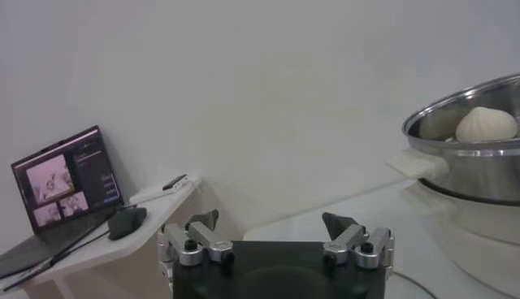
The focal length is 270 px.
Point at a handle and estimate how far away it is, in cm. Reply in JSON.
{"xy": [418, 165], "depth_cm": 34.1}
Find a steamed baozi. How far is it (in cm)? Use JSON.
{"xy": [488, 124], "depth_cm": 40.8}
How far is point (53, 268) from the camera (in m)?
0.510
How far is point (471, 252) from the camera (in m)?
0.350
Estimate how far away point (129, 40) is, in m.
0.729
